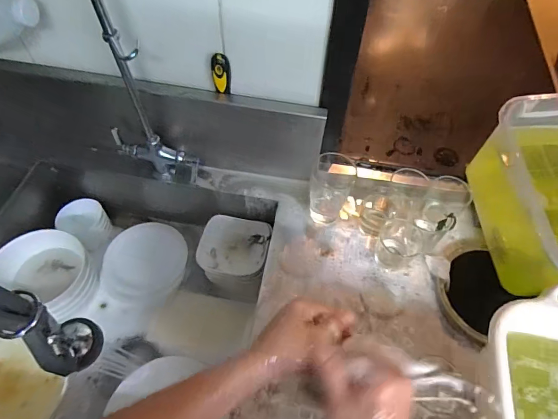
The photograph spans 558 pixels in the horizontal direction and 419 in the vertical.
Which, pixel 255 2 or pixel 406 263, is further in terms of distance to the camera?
pixel 406 263

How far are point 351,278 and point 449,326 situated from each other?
18.8cm

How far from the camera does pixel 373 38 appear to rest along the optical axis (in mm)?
1426

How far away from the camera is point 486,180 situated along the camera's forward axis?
0.723 meters

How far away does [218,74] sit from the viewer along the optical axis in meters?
0.661

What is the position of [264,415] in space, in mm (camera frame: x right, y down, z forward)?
(-23, 319, 579)

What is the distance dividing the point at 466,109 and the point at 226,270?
26.72 inches

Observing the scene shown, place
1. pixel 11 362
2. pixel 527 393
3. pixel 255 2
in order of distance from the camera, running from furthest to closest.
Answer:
pixel 11 362 → pixel 255 2 → pixel 527 393

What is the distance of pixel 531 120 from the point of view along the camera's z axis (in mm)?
706

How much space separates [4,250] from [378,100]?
91.6 centimetres

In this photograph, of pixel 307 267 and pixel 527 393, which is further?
pixel 307 267

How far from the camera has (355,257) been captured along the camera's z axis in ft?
2.445

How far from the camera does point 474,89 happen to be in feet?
3.052

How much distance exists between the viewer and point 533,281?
63.6 centimetres

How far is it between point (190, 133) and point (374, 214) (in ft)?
1.393

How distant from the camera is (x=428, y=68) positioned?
1025 millimetres

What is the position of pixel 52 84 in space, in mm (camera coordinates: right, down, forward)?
(-499, -275, 824)

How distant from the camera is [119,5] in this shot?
623 millimetres

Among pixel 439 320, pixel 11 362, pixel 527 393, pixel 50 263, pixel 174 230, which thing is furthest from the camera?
pixel 174 230

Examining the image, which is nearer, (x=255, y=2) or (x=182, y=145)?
(x=255, y=2)

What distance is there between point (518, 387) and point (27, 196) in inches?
38.31

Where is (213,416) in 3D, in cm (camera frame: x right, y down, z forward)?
(-7.1, 22.2, 40.2)

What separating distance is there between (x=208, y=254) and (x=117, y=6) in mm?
503
